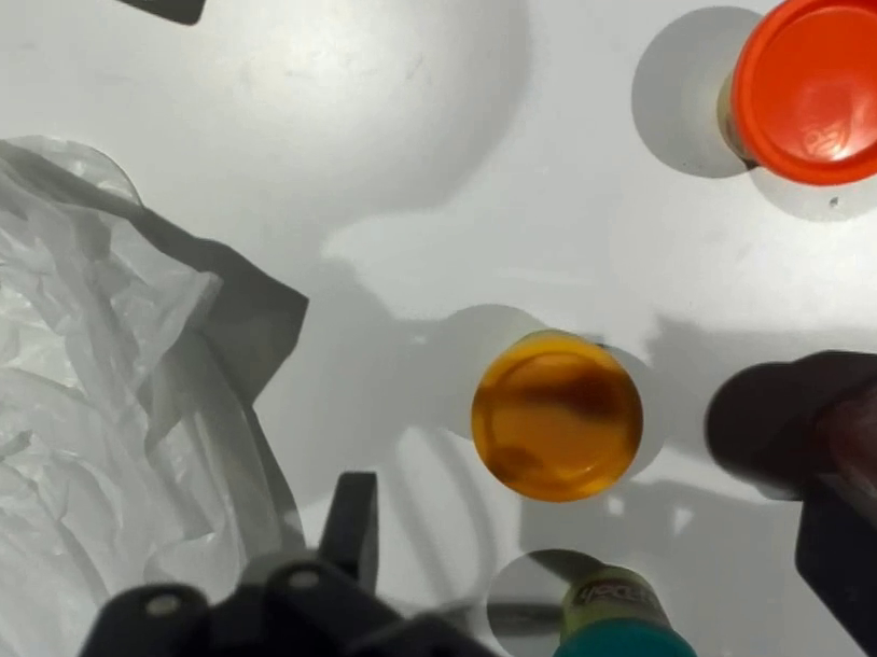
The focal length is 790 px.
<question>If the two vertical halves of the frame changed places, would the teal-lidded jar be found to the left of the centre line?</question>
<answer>Yes</answer>
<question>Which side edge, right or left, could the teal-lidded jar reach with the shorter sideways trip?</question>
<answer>Right</answer>
